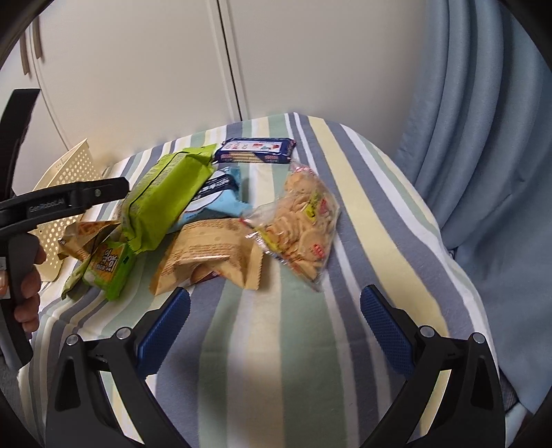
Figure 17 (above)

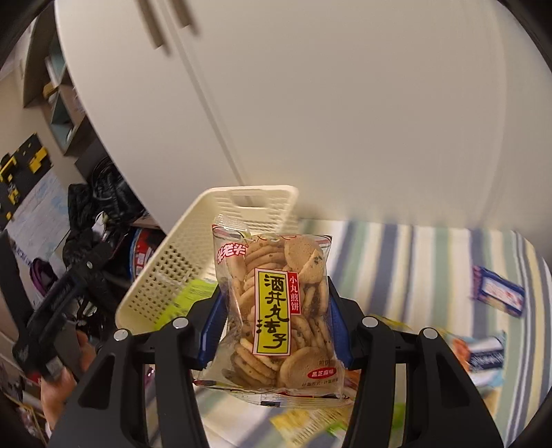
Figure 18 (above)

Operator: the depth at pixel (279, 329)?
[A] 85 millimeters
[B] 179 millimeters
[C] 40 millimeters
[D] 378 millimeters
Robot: [A]
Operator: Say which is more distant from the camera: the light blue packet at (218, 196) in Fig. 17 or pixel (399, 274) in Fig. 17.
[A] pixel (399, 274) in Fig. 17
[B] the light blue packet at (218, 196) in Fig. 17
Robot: [B]
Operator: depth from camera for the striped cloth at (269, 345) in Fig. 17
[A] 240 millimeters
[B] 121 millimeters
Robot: [B]
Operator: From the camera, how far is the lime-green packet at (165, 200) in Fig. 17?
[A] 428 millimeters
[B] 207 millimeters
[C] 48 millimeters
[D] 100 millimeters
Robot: [B]
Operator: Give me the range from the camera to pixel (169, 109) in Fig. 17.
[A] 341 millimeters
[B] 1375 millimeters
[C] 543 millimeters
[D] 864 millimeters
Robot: [A]
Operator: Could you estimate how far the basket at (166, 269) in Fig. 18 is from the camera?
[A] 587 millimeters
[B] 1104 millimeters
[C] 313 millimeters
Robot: [C]
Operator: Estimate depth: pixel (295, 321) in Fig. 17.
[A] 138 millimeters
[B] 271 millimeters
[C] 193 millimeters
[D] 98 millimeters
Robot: [A]
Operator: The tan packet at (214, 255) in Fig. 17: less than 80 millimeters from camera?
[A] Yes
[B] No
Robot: [B]
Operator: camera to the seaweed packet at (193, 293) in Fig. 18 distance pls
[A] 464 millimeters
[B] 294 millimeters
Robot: [B]
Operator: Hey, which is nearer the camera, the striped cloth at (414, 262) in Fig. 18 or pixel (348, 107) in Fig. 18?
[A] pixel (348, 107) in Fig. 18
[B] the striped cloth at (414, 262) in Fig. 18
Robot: [A]
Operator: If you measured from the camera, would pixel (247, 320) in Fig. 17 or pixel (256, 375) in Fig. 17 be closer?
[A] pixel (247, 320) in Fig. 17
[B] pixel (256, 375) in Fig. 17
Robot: [B]
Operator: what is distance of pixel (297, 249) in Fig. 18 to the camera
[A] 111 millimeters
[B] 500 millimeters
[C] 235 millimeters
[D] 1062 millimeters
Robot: [A]
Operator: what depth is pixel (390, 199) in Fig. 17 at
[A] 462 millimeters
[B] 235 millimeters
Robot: [B]
